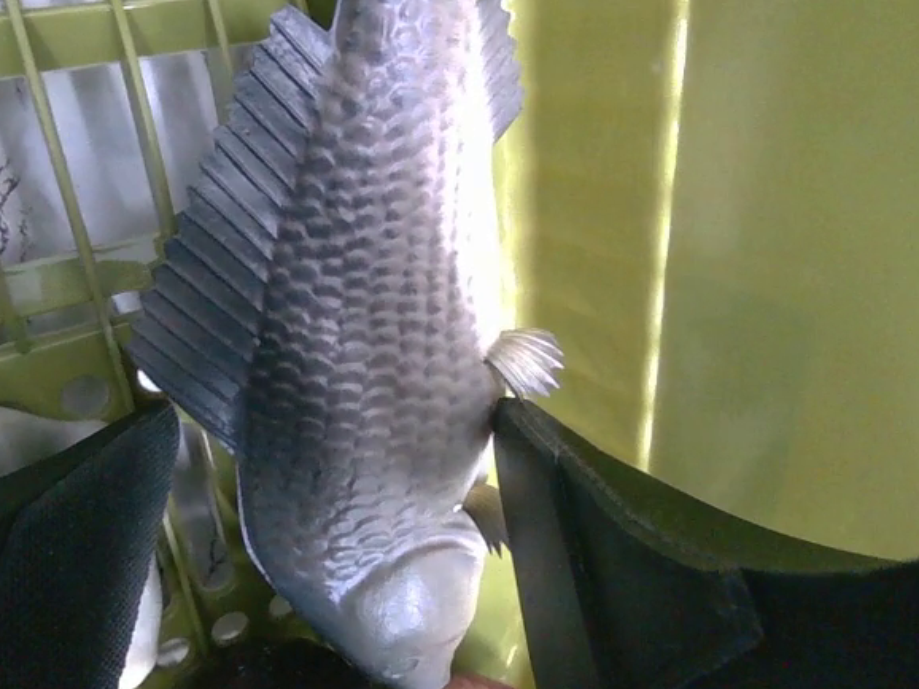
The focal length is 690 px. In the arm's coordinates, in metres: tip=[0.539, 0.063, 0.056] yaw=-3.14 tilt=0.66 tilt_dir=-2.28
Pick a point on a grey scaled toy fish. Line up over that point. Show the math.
Grey scaled toy fish: at (323, 342)
Where the gripper would land: (332, 409)
Error right in the image ≈ -0.010 m
Error up in the image ≈ 0.025 m
Image right, in the arm's axes = (cos(yaw), sin(yaw)) = (cos(-3.14), sin(-3.14)) = (-1.000, -0.002)
Image up, in the arm's axes = (-sin(yaw), cos(yaw)) = (0.002, -1.000)
Move = error right × image right + error up × image up = -0.010 × (-1.000, -0.002) + 0.025 × (0.002, -1.000) = (0.010, -0.025) m
New position = tip + move = (0.539, 0.063) + (0.010, -0.025) = (0.549, 0.038) m
Length of the move = √(0.010² + (-0.025)²) = 0.027 m
Lined up before moving (within 0.02 m)? 0.027 ≥ 0.02, so no
